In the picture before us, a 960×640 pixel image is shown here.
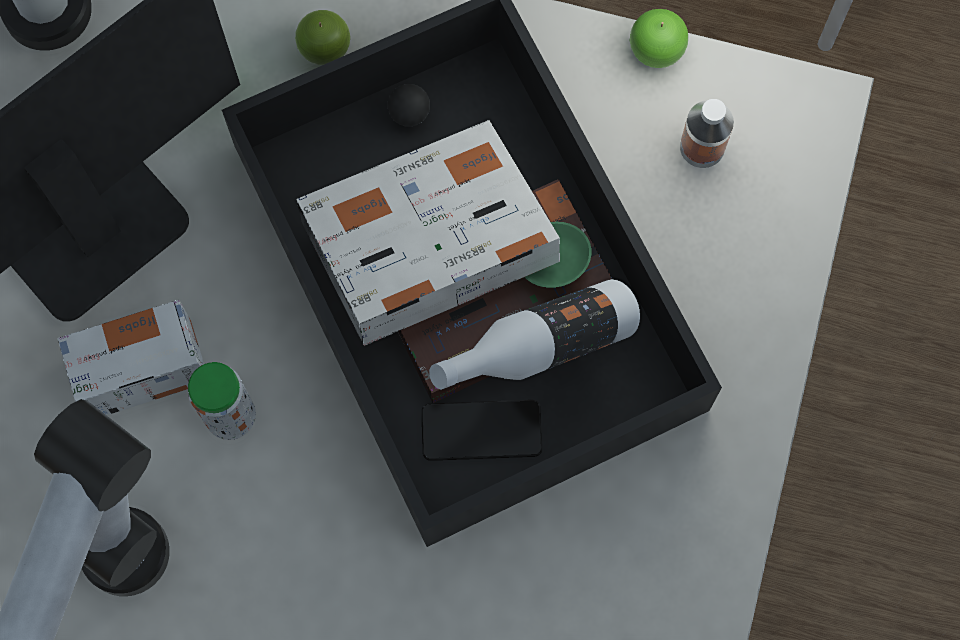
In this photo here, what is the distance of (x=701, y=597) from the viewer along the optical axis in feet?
7.02

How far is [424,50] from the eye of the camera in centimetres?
228.1

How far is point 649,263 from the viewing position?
213.7 centimetres

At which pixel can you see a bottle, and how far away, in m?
[546,335], 2.028 m

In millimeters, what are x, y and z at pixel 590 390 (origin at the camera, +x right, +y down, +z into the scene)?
(141, 90, 2211)

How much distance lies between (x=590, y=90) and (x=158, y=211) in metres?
0.60

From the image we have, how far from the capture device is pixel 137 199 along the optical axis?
89.73 inches

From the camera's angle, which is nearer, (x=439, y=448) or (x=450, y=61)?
(x=439, y=448)

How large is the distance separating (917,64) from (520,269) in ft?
4.42

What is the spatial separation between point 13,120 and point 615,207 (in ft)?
2.41

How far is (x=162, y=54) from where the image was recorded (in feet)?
6.67

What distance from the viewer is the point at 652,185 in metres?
2.29

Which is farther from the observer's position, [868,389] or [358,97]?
[868,389]

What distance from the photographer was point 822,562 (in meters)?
2.92

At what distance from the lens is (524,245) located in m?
2.13

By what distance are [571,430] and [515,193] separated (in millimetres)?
309

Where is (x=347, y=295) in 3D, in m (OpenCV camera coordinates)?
(-0.162, -0.030, 2.107)

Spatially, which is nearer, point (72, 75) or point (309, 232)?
point (72, 75)
